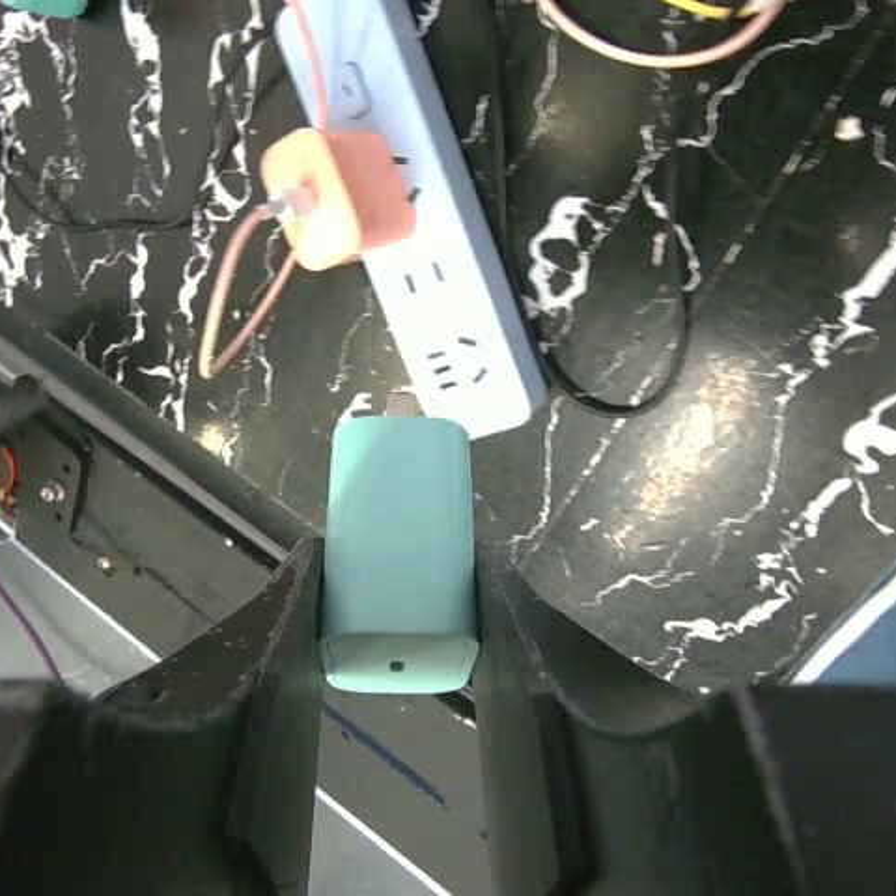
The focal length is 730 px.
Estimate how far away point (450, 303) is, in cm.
27.3
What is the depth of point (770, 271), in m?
0.25
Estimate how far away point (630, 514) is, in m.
0.30
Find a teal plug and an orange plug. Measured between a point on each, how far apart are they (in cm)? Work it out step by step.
Teal plug: at (398, 564), depth ≈ 12.3 cm
Orange plug: at (350, 172), depth ≈ 23.6 cm
Difference in the image plane ≈ 11.1 cm
Depth difference = 23.6 − 12.3 = 11.3 cm
Straight-line distance = √(difference in the image plane² + depth difference²) = √(11.1² + 11.3²) = 15.8 cm
